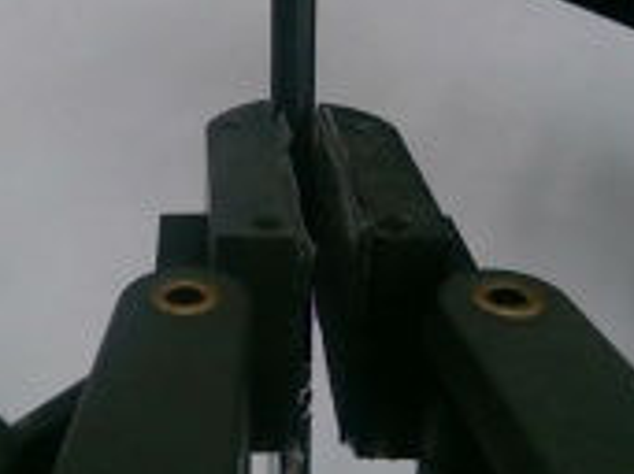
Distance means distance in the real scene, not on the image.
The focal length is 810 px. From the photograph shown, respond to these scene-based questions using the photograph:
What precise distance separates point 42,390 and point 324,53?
0.783 feet

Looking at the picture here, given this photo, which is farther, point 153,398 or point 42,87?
point 42,87

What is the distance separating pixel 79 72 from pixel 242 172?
24.5cm

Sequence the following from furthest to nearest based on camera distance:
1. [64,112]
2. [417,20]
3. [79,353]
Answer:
[417,20] → [64,112] → [79,353]

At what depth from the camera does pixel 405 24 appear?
440 millimetres

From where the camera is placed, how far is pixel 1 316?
0.701 feet

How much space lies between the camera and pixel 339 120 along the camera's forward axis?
101 mm

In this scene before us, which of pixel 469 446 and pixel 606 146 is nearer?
pixel 469 446

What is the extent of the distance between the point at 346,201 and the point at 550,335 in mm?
25

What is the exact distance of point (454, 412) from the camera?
7.9 cm

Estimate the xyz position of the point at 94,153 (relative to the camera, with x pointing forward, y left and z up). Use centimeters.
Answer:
(27.7, 7.9, 2.9)

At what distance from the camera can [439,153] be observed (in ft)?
1.160

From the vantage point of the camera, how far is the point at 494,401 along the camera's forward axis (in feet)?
0.216

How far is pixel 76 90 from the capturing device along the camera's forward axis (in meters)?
0.301

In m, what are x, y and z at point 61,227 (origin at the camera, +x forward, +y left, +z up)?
(0.246, 0.080, 0.003)

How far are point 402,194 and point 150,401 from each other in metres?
0.038

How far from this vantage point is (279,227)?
0.263ft

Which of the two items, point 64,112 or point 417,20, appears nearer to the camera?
point 64,112

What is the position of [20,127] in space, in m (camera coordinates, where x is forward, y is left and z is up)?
(0.273, 0.105, 0.039)

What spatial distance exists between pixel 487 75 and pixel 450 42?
32 millimetres

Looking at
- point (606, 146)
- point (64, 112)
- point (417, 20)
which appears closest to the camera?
point (64, 112)

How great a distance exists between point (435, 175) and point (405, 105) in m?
0.051

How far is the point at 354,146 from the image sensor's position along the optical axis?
96mm
